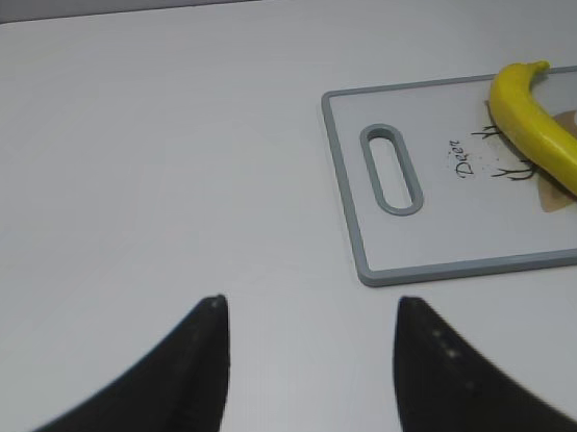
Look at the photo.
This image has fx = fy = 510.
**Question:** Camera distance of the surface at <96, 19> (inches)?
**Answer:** 25.2 in

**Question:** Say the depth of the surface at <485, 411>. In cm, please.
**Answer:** 7.4 cm

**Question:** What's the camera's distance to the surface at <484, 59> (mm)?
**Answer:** 546 mm

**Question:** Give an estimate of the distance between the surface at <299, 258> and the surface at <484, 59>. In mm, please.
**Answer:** 324 mm

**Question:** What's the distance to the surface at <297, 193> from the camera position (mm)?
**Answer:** 437 mm

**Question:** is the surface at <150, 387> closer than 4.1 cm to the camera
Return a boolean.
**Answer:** false

